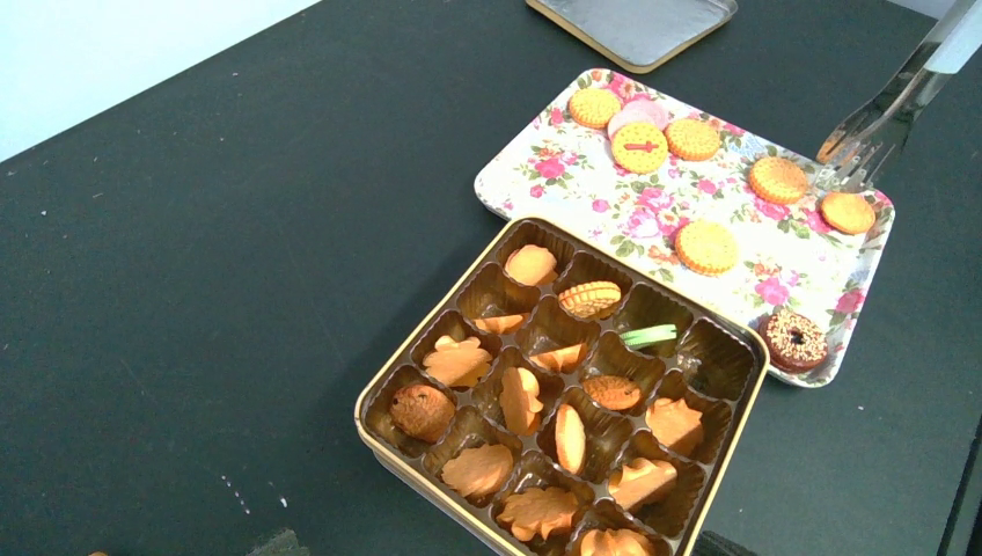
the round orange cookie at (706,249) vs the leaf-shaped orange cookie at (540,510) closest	leaf-shaped orange cookie
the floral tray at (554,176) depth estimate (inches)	17.0
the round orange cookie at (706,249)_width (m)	0.046
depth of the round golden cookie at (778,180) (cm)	42.5
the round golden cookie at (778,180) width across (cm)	4.7
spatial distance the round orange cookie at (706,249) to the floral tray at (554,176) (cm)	13.8
